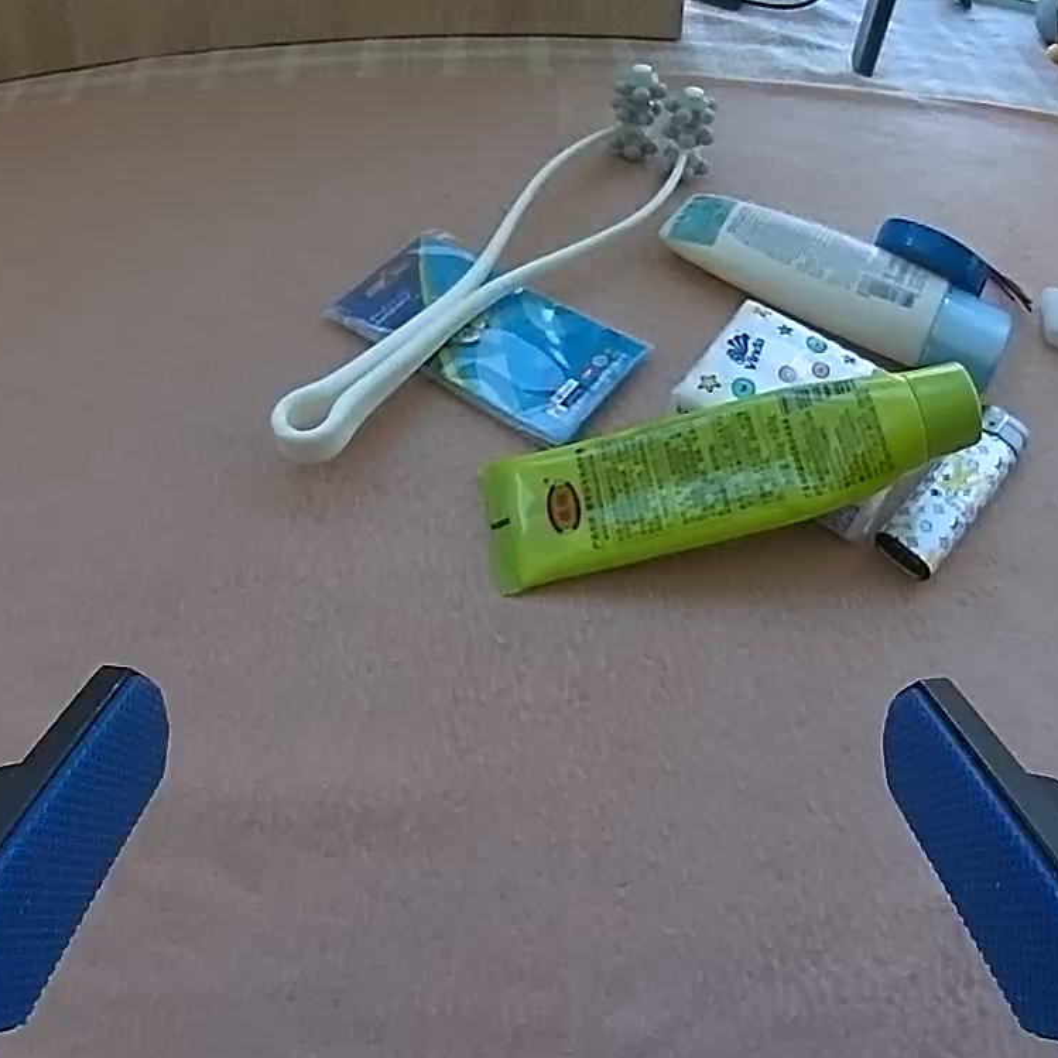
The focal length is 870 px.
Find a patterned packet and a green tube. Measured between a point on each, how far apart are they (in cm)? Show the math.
Patterned packet: pixel (767, 358), depth ~ 28.4 cm
Green tube: pixel (736, 473), depth ~ 25.6 cm
Difference in the image plane ~ 4.1 cm
Depth difference = 28.4 - 25.6 = 2.8 cm
Straight-line distance = sqrt(difference in the image plane**2 + depth difference**2) = sqrt(4.1**2 + 2.8**2) = 5.0 cm
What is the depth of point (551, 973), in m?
0.19
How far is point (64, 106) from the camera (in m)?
0.45
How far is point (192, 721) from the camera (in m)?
0.23
